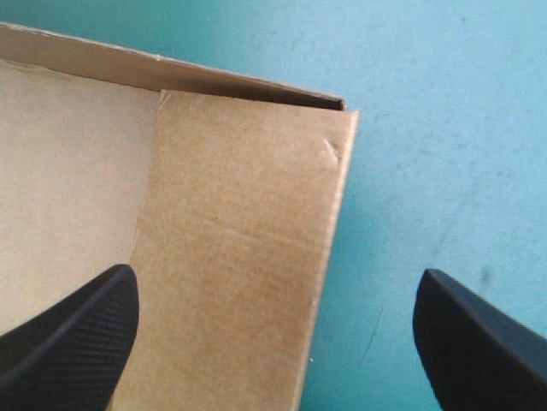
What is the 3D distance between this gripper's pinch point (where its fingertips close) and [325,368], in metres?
0.160

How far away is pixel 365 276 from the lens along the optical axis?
0.253 m

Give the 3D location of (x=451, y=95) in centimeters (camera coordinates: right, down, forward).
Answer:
(10.2, -5.1, 24.2)

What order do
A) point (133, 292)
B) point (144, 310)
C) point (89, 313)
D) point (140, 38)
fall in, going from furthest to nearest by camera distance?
1. point (140, 38)
2. point (144, 310)
3. point (133, 292)
4. point (89, 313)

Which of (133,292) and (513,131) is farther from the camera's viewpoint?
(513,131)

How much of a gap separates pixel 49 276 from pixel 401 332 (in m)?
0.222

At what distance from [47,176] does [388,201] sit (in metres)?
0.213

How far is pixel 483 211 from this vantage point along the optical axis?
0.799 feet

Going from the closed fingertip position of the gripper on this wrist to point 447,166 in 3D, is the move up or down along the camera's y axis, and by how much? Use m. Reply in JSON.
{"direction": "up", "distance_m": 0.043}

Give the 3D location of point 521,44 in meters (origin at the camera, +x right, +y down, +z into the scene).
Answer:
(0.138, -0.078, 0.236)

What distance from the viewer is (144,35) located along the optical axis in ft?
0.854

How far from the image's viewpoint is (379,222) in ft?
0.822

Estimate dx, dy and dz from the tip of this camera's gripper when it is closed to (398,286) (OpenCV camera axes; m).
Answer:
(0.073, 0.028, 0.129)

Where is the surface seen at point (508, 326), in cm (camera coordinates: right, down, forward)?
(4.9, 2.9, 8.8)

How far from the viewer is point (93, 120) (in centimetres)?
26.6

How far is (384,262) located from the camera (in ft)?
0.825

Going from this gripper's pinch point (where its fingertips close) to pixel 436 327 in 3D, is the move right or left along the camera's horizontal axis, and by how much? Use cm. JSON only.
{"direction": "right", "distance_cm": 4.0}

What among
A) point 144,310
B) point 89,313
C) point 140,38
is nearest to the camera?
point 89,313

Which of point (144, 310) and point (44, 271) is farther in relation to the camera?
point (44, 271)

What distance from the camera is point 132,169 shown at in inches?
10.45

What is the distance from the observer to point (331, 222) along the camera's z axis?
0.488 feet

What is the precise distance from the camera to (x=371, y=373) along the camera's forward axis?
255 millimetres

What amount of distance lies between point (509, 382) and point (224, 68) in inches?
8.66

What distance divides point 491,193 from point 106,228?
232mm

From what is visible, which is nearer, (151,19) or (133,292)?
(133,292)

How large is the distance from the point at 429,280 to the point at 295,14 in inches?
7.40

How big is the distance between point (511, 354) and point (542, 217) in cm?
19.5
